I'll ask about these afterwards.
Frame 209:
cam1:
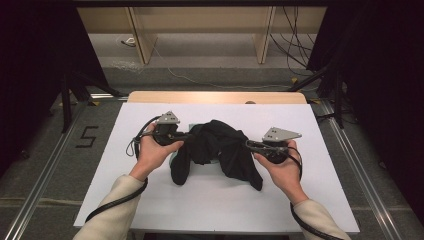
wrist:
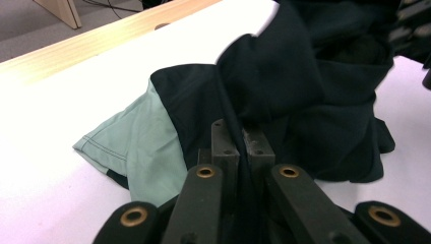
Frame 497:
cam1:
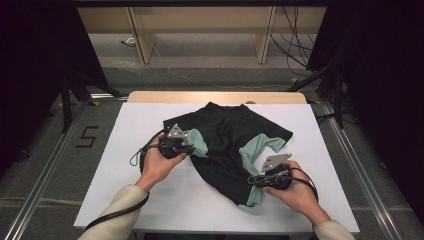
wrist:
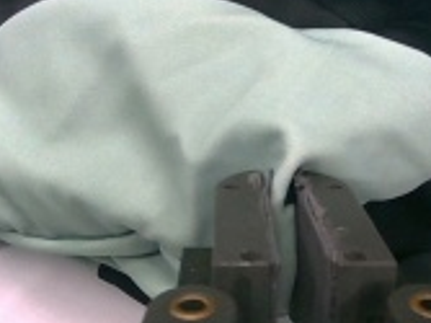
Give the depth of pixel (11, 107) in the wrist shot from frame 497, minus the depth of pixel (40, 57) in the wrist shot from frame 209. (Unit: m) -0.179
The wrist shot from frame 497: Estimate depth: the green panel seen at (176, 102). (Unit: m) 0.120
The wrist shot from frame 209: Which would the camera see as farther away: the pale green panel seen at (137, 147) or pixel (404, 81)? pixel (404, 81)
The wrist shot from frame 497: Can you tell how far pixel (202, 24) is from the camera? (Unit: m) 0.126
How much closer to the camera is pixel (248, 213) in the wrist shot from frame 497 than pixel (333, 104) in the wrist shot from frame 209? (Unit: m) 0.052
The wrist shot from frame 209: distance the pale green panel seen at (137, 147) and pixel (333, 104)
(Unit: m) 0.177
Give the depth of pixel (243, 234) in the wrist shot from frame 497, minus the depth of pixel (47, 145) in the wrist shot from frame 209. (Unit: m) -0.140
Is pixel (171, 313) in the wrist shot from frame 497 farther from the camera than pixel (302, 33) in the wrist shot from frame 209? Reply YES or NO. NO
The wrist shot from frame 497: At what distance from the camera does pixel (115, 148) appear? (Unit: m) 0.126
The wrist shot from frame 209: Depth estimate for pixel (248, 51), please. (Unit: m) 0.101
